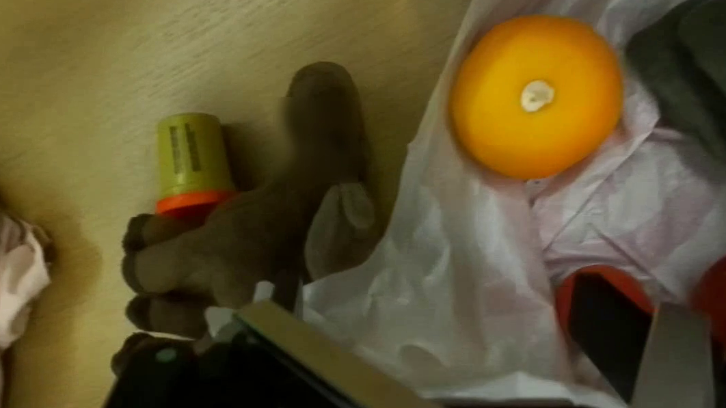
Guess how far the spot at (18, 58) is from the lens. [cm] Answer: About 35.4 centimetres
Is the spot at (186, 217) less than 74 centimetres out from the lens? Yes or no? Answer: Yes
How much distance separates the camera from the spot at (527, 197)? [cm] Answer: About 27.0 centimetres
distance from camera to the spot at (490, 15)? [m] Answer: About 0.256 metres
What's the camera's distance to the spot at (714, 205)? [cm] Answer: About 25.8 centimetres
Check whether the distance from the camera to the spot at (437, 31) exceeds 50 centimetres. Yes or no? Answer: No
